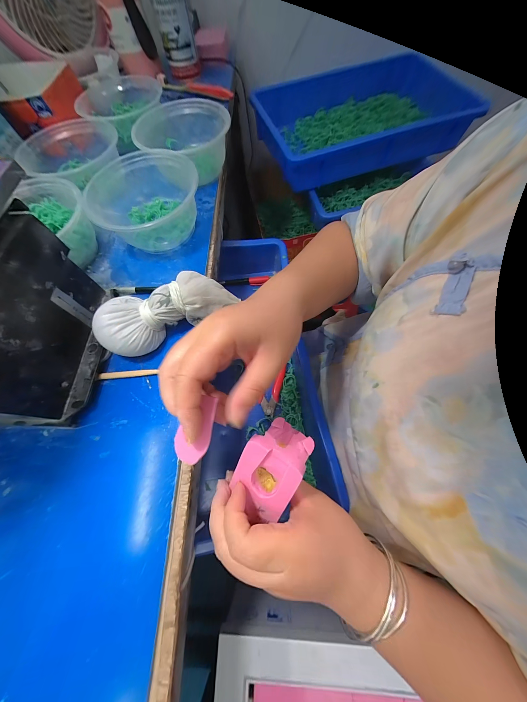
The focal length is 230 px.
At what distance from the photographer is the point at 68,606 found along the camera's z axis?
0.177 meters

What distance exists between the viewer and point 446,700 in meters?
0.157

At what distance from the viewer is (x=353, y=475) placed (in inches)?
10.61

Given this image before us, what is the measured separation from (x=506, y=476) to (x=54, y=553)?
13.49 inches

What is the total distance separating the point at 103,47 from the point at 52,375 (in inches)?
26.52

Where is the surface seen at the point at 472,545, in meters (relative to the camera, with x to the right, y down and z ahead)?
(0.137, 0.127, 0.148)

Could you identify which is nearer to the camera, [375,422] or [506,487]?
[506,487]

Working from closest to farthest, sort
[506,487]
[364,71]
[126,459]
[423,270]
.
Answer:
[506,487]
[423,270]
[126,459]
[364,71]

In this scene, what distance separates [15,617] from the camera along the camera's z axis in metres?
0.175

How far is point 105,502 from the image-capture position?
0.202 meters

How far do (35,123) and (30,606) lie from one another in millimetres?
617

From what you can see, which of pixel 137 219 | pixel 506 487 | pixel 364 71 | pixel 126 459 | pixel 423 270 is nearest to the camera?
pixel 506 487

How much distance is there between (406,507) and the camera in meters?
0.190

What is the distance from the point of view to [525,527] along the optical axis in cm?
13.2

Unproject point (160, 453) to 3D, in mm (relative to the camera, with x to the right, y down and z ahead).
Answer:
(-97, 96, 213)

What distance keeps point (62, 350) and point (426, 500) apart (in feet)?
1.118

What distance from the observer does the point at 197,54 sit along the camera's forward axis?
472 millimetres

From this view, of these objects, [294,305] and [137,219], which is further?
[137,219]

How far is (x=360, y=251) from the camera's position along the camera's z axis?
0.893 feet

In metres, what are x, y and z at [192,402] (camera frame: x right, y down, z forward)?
(-0.043, 0.031, 0.136)

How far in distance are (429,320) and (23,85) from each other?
0.772m

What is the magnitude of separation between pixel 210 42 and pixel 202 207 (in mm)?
463

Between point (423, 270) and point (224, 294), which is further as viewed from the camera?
point (224, 294)
